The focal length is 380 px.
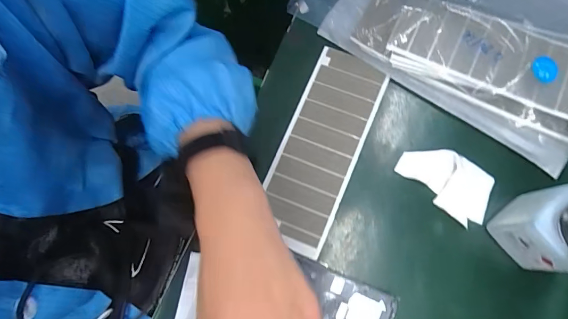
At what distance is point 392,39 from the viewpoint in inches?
14.84

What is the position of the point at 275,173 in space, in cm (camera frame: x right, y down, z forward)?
(-0.8, 1.5, 39.3)

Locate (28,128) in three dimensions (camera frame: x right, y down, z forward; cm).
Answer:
(-19.5, -2.4, 29.7)

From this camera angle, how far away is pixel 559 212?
283mm

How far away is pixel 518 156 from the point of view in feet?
1.217

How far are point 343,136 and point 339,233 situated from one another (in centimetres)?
10.0

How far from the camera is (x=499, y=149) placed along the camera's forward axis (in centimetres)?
37.6

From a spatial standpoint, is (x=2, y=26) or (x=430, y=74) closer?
(x=2, y=26)

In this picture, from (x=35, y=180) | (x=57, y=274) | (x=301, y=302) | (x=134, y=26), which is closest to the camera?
(x=301, y=302)

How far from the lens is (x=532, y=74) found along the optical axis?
356 mm

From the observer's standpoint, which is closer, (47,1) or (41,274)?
(47,1)

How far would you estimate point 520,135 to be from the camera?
0.367 metres

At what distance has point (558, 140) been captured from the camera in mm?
359

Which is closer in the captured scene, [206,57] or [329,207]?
[206,57]

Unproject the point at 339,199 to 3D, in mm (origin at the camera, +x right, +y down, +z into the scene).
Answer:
(56, 40, 381)

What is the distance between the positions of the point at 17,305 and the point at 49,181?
109 mm

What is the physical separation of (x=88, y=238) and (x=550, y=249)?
0.416 metres

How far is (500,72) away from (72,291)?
467mm

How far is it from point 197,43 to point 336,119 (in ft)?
0.517

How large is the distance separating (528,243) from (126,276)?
43.4 cm

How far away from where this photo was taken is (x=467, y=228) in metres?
0.361

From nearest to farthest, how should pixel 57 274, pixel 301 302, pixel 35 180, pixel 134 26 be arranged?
pixel 301 302, pixel 35 180, pixel 134 26, pixel 57 274

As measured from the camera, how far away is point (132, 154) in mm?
505
